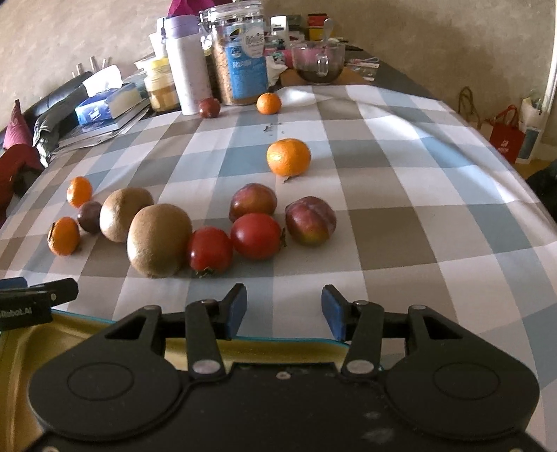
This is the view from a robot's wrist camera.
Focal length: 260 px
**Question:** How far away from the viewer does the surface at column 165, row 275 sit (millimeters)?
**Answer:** It's roughly 175 millimeters from the lens.

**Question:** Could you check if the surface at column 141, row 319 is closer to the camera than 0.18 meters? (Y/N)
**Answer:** Y

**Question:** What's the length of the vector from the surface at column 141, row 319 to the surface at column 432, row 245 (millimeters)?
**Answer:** I'd say 204 millimeters.

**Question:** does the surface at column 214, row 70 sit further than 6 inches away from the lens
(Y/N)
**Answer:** Y

